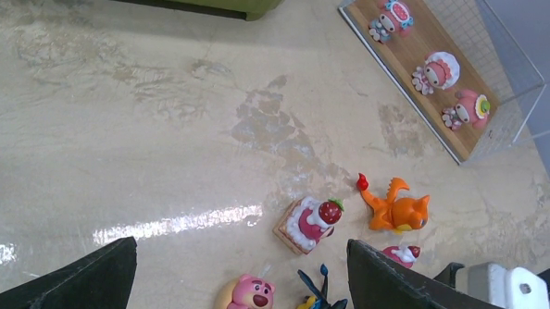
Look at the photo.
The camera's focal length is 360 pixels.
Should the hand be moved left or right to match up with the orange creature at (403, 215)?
Right

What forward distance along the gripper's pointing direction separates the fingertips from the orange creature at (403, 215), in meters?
0.160 m

